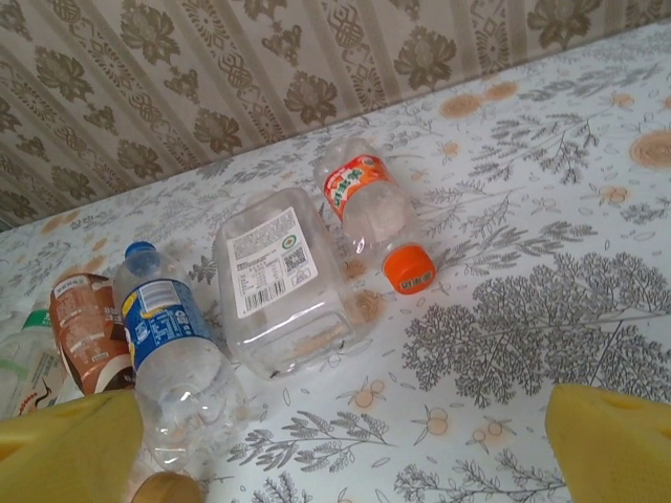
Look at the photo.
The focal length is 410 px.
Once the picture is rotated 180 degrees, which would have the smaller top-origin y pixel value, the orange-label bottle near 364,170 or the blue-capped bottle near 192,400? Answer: the blue-capped bottle
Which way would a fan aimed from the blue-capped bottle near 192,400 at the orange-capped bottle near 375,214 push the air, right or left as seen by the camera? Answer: right
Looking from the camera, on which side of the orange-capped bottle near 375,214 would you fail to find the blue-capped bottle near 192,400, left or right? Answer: right
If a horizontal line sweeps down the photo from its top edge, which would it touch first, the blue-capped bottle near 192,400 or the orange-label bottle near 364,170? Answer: the orange-label bottle
